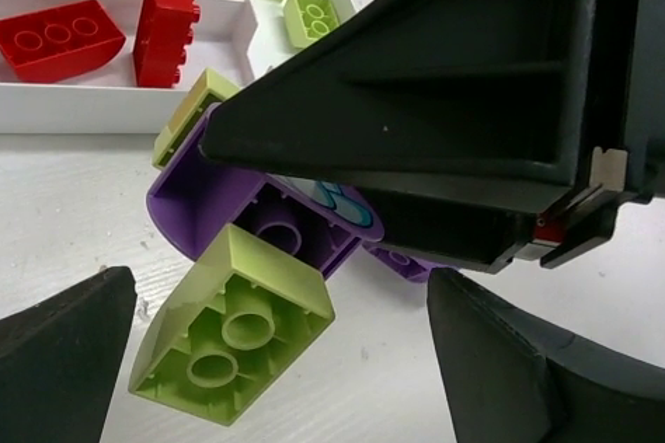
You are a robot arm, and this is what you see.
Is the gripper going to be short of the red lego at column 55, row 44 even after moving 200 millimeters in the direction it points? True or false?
false
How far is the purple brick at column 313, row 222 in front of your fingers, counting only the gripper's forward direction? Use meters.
0.017
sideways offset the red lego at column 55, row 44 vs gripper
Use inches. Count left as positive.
4.9
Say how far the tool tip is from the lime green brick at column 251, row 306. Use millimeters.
22
